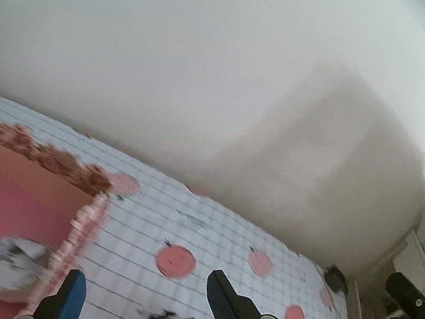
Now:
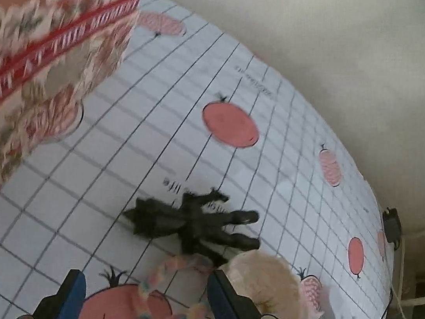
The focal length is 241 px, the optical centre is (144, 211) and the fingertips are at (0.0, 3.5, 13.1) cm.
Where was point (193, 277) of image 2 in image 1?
out of view
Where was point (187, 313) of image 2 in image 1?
out of view
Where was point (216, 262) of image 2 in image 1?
out of view
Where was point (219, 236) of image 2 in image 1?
out of view
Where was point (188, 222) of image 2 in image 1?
out of view
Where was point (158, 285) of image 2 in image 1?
out of view
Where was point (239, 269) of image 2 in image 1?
out of view
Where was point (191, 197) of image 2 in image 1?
[153, 318]
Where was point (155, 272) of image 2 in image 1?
out of view
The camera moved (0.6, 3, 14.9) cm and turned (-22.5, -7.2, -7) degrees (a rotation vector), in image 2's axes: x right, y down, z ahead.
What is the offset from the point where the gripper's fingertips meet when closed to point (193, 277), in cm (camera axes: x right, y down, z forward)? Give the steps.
Match in image 1: out of view, so can't triangulate
Estimated depth ≈ 17.9 cm
Right of the camera ≈ 3.8 cm
Down from the camera ≈ 5.1 cm
Offset = (right, down, depth) - fingertips = (3.8, 5.1, 17.9) - (0.0, 3.5, 13.1) = (3.8, 1.6, 4.8) cm
Is that point where the fingertips would close? no
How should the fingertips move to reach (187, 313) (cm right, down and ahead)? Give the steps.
Match in image 1: out of view, so can't triangulate
Estimated depth ≈ 16.3 cm
Right of the camera ≈ 3.1 cm
Down from the camera ≈ 7.4 cm
Offset = (right, down, depth) - fingertips = (3.1, 7.4, 16.3) - (0.0, 3.5, 13.1) = (3.1, 3.9, 3.2) cm
Is that point where the fingertips would close? no
